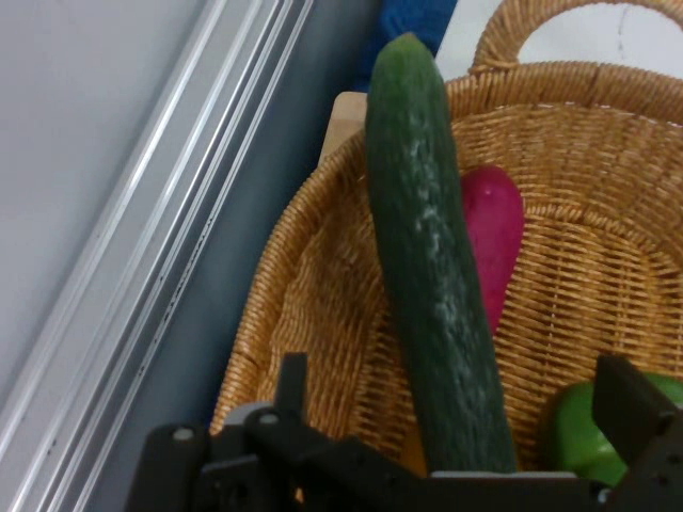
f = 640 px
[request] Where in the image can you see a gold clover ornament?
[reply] I'd need a view that shows the gold clover ornament, and this one doesn't.
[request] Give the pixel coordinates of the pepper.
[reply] (584,437)
